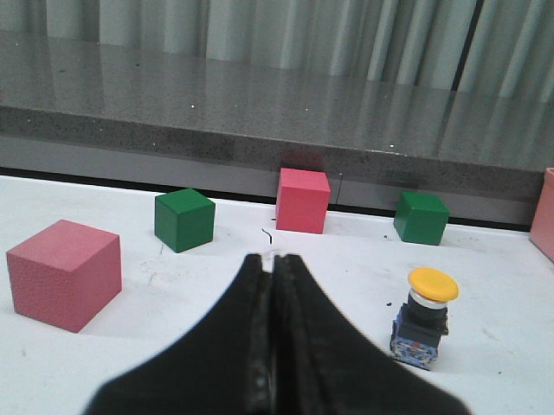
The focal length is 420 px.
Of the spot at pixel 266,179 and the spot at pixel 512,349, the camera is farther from the spot at pixel 266,179.
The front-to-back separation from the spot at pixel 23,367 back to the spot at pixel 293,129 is 30.6 cm.
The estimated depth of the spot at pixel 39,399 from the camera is 28.1 cm.
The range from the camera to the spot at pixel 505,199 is 59.2 cm.
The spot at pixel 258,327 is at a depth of 8.3 cm.
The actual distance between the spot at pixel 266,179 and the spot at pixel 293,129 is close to 8.6 cm.
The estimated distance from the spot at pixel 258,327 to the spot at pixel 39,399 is 27.4 cm.
